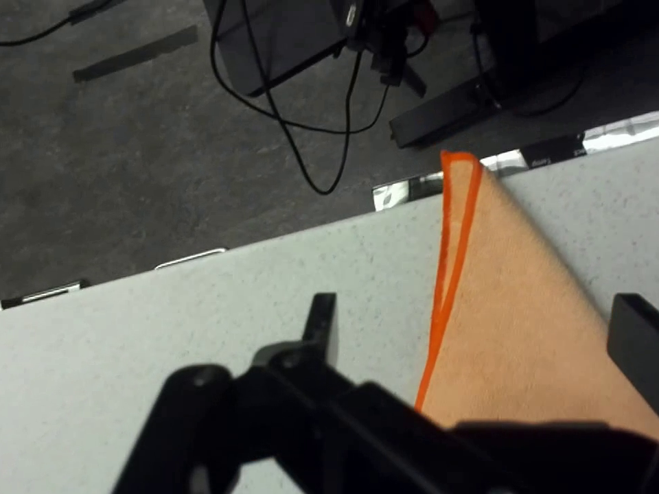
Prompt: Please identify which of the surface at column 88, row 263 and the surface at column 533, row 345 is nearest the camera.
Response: The surface at column 533, row 345.

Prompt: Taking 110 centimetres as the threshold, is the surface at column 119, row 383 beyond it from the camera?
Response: No.

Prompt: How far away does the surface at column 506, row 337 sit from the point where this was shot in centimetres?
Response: 31.0 centimetres.

